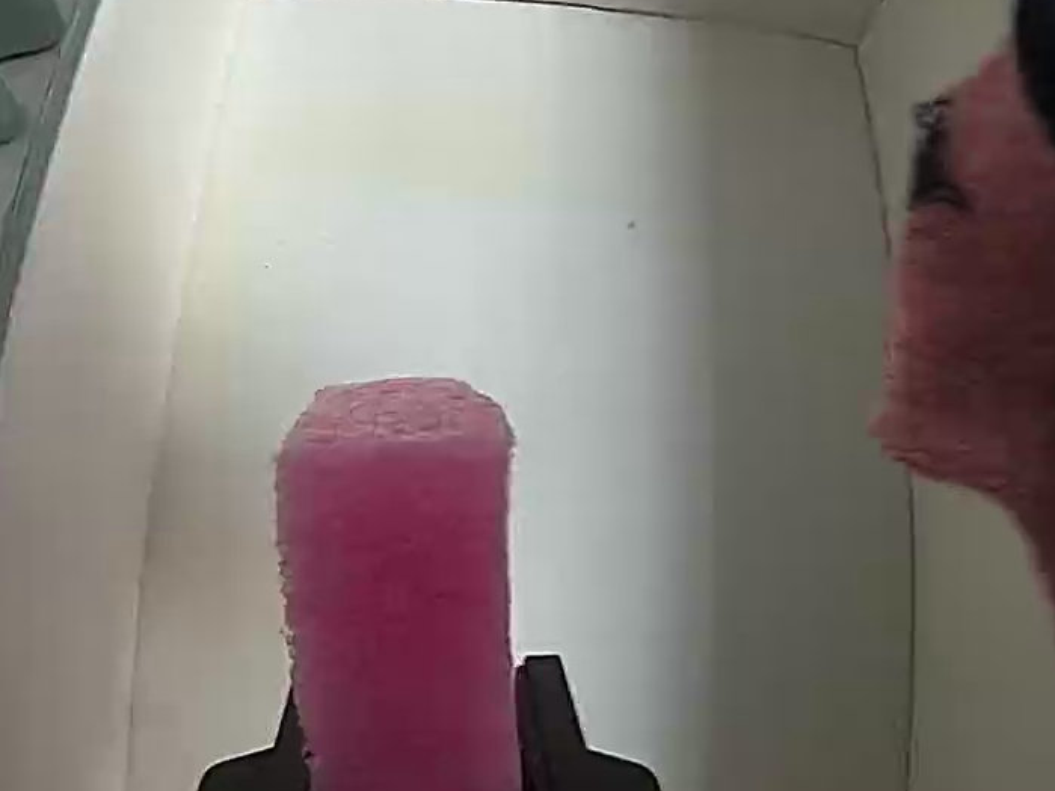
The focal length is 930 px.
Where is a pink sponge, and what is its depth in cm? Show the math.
Location: (391, 476)
Edge pixels: (295, 696), (512, 687)
Apparent span = sqrt((512 - 295)^2 + (696 - 687)^2) = 217 px
Real span: about 2.0 cm
Depth = focal length * real span / apparent span = 930 * 2.0 / 217 = 8.6 cm
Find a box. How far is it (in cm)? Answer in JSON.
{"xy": [525, 74], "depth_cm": 25.1}
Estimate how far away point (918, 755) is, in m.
0.201
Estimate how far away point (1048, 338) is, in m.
0.071
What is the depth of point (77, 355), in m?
0.165
